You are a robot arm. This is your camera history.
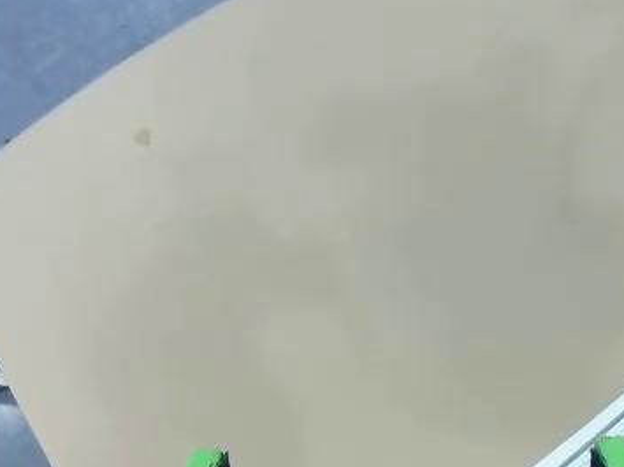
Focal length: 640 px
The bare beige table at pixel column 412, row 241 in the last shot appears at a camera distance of 61.2 centimetres.
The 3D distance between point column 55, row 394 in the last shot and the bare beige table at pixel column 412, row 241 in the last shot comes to 38.9 centimetres.
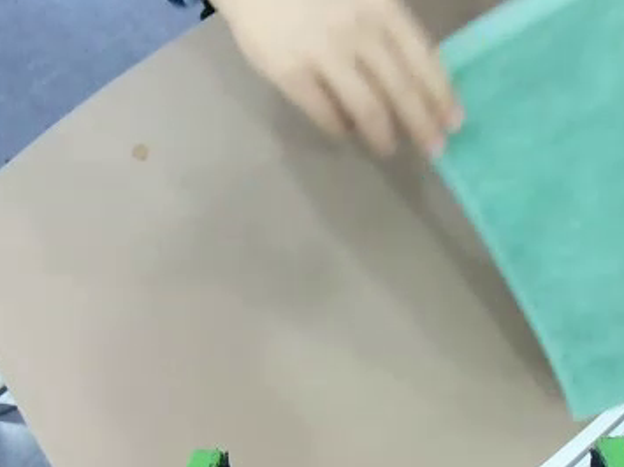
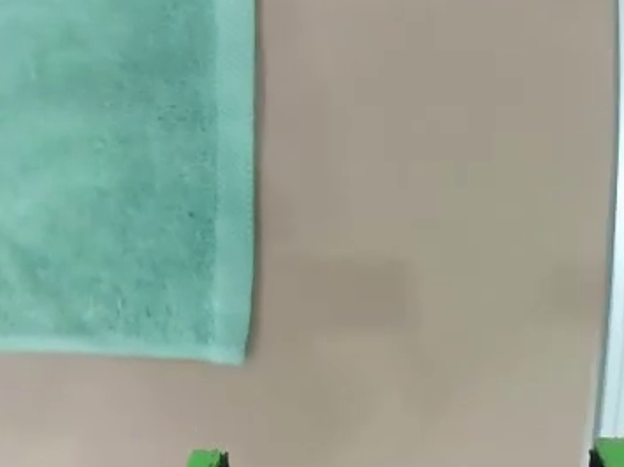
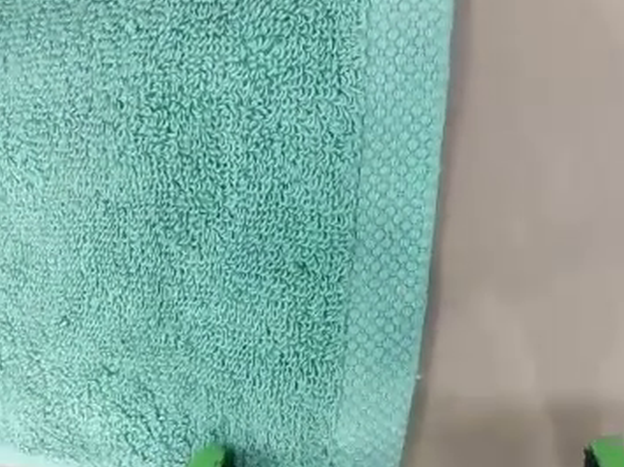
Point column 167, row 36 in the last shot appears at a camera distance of 12.9 centimetres.
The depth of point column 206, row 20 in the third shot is 25.9 centimetres.
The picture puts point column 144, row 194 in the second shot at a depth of 65.5 centimetres.
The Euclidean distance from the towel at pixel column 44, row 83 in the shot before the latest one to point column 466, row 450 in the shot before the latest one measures 25.8 centimetres.
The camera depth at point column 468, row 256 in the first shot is 60.4 centimetres.
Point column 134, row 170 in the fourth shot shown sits 13.7 centimetres from the camera.
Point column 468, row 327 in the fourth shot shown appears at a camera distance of 13.5 centimetres.
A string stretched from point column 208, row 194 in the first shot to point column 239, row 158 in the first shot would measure 4.8 centimetres.
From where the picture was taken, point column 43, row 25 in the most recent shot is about 13.3 centimetres away.
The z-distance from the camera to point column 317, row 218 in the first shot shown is 62.6 centimetres.
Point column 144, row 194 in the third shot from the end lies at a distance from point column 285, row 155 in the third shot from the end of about 15.2 centimetres.
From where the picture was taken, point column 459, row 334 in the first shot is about 58.3 centimetres away.
